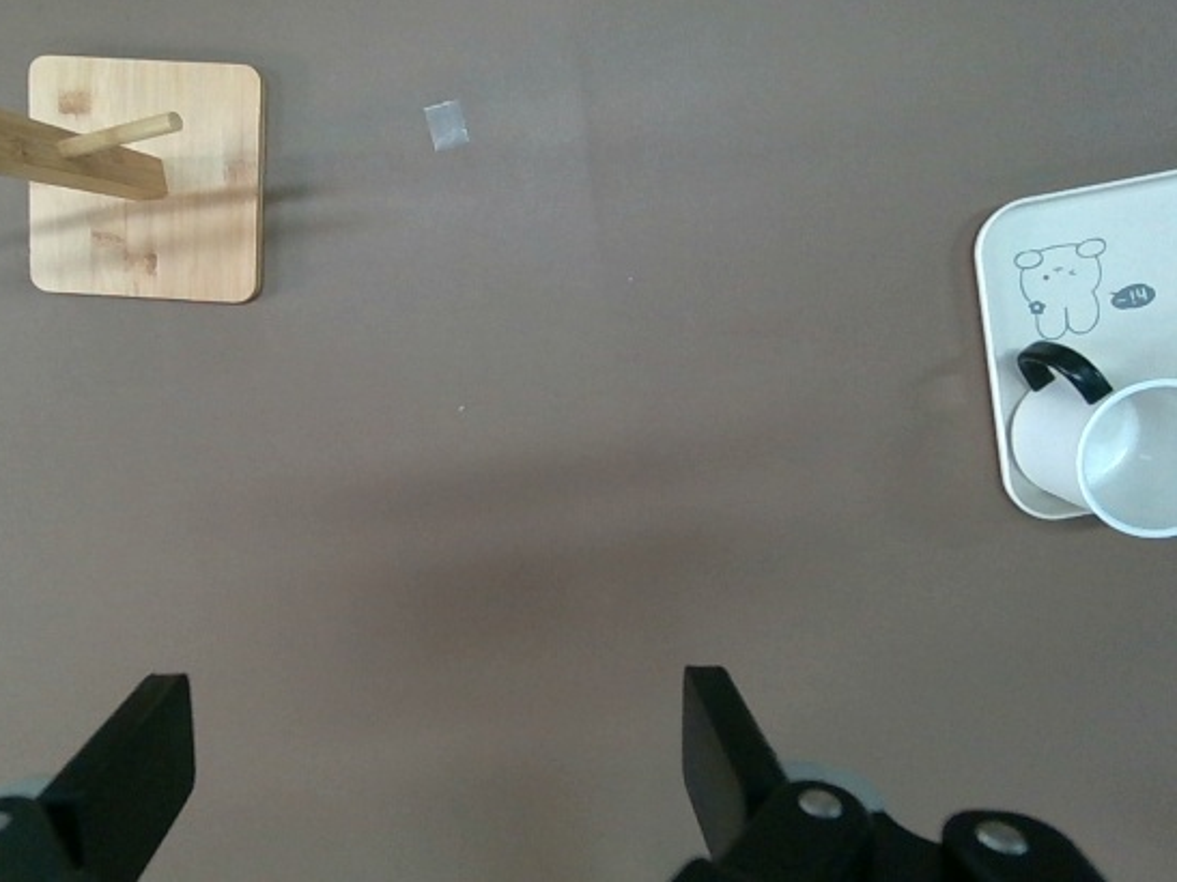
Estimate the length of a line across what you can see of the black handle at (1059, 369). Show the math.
Physical size ≈ 5.6 cm
Edges: (1017, 360), (1107, 381)
Size in the image = √((1107 − 1017)² + (381 − 360)²) = 92 px
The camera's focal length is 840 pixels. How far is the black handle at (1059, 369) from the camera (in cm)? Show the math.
Depth = focal length × physical size ÷ size in the image = 840 × 5.6 ÷ 92 = 51.1 cm
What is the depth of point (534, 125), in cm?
55.8
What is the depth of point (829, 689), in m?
0.591
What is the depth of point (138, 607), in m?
0.608
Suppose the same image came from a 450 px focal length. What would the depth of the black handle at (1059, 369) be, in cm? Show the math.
Depth = focal length × physical size ÷ size in the image = 450 × 5.6 ÷ 92 = 27.4 cm
